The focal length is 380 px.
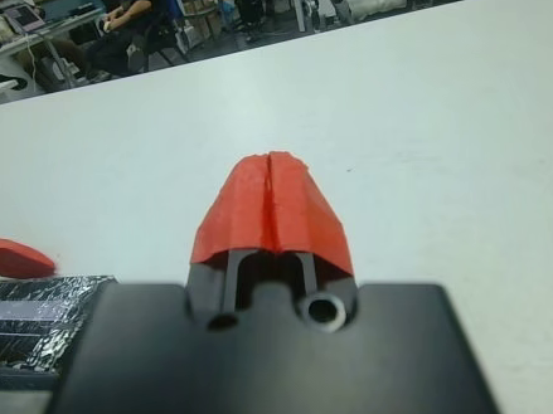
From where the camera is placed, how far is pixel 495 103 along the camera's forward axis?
11.74 inches

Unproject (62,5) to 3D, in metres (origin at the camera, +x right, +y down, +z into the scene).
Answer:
(-1.913, -1.801, 3.244)

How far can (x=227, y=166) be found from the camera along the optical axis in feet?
1.070

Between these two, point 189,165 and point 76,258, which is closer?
point 76,258

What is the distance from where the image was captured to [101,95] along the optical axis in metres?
0.635

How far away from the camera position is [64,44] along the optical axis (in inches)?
103.67

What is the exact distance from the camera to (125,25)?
2494mm

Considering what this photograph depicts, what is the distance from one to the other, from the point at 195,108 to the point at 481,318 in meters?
0.395

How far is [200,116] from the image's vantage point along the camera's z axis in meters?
0.439

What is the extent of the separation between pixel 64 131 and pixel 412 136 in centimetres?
46.7

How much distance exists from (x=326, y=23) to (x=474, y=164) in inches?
120.81

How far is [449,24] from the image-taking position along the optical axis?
1.581 ft

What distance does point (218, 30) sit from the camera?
3370mm

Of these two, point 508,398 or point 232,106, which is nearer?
point 508,398

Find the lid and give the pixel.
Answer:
[14, 317]

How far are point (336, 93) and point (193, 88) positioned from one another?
236 millimetres

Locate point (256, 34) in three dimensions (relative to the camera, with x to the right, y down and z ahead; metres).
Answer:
(-0.173, -1.480, 3.176)

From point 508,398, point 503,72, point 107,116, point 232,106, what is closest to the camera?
point 508,398
